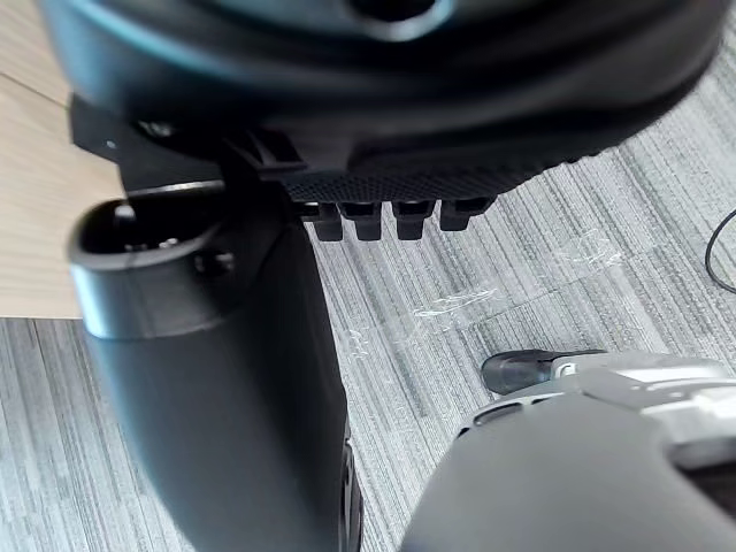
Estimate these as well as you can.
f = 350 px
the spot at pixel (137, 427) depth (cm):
5
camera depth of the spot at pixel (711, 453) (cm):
14
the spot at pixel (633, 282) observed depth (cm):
53
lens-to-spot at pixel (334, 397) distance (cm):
7
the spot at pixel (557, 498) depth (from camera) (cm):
15
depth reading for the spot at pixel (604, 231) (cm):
55
